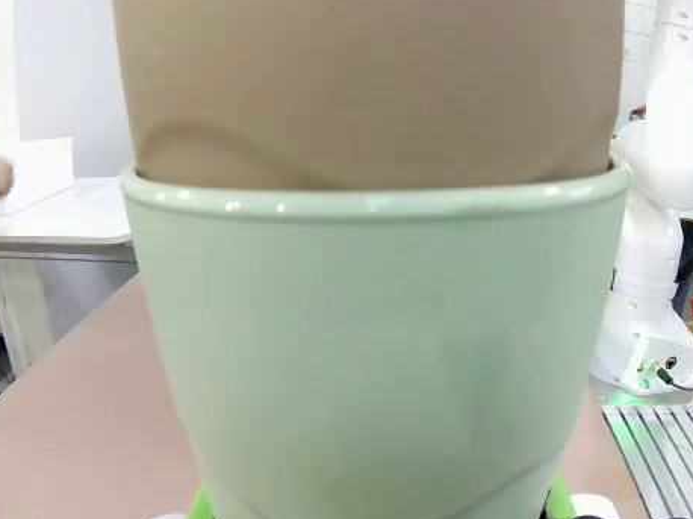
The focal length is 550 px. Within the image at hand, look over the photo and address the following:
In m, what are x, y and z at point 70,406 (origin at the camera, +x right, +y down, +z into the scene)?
(-0.266, 0.139, 0.471)

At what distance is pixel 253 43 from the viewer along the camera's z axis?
0.173 ft

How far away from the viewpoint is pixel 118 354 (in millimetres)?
569

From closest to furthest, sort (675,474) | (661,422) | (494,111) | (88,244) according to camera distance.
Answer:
1. (494,111)
2. (675,474)
3. (661,422)
4. (88,244)

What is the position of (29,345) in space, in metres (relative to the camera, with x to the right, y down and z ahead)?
(-1.293, 0.337, 1.969)

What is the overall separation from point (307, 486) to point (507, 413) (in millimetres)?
29

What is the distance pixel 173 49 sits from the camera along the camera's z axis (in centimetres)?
5.6

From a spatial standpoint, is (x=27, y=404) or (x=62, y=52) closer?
(x=27, y=404)

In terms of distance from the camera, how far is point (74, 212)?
119.9cm

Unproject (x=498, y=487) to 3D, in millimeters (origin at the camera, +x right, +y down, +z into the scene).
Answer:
(23, 34, 75)

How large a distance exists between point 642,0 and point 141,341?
3622mm

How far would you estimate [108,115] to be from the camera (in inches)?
92.89

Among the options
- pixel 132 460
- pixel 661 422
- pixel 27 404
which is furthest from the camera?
pixel 661 422

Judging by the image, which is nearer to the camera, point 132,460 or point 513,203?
point 513,203

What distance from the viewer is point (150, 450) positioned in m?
0.423

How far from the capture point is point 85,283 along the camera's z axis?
80.59 inches

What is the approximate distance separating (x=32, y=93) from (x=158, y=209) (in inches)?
84.31

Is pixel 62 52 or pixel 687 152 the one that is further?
pixel 62 52

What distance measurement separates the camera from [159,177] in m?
0.065

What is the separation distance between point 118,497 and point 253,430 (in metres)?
0.372

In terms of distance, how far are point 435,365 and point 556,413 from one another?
0.086ft

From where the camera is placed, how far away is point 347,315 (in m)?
0.059

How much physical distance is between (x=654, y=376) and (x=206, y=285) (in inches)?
34.02
